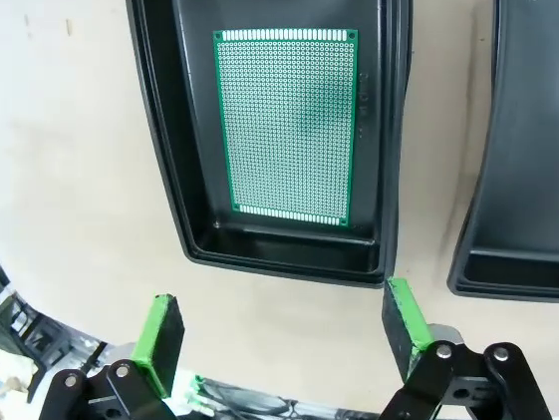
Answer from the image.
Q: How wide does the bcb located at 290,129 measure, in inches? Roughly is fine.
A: 3 in
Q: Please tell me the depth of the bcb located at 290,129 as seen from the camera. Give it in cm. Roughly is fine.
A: 20 cm
